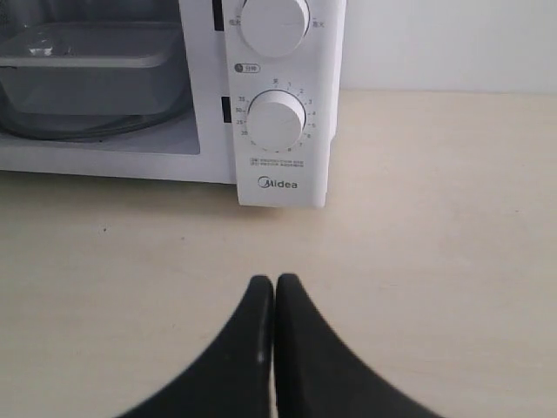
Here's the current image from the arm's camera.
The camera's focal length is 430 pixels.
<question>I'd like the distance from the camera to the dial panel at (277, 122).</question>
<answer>Close to 13.0 in.</answer>
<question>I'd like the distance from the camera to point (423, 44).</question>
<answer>Close to 24.2 in.</answer>
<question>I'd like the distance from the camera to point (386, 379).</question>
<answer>Close to 11.0 in.</answer>
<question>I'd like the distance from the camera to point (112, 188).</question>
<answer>Close to 18.0 in.</answer>
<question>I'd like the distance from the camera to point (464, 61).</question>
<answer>Close to 24.5 in.</answer>
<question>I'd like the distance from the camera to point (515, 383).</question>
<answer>Close to 10.9 in.</answer>
